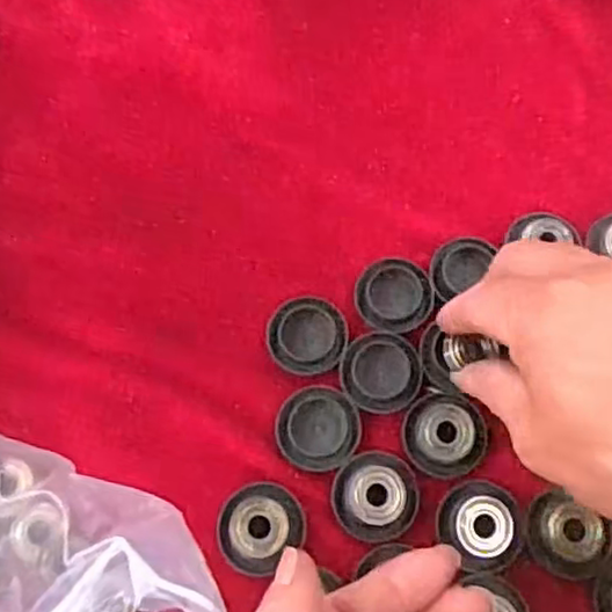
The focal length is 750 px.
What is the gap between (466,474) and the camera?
0.29 meters

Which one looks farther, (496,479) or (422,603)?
(496,479)

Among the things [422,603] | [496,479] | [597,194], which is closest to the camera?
[422,603]

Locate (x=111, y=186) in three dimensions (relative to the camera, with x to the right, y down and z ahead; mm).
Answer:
(-90, -56, 351)

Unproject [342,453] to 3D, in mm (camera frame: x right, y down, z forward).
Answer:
(15, 59, 301)

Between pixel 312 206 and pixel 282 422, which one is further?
pixel 312 206

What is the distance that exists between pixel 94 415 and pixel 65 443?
15 millimetres

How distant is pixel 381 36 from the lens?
367 mm

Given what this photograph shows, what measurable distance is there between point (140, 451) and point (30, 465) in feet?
0.14

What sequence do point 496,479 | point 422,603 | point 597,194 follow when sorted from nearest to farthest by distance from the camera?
point 422,603 < point 496,479 < point 597,194

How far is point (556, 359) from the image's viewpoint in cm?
21.7

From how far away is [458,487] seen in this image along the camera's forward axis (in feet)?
0.95

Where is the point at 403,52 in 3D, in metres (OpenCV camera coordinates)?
(0.048, -0.124, 0.364)

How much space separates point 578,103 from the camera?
35.1 centimetres

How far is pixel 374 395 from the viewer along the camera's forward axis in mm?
306

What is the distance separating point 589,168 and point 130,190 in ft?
0.70

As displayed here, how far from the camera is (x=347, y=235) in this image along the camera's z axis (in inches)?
13.24

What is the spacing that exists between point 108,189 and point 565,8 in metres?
0.24

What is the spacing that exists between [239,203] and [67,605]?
17.8 centimetres

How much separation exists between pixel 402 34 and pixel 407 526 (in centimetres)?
23.3

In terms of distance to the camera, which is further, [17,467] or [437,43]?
[437,43]

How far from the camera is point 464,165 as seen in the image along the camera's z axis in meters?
0.34

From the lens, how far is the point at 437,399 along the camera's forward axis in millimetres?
302
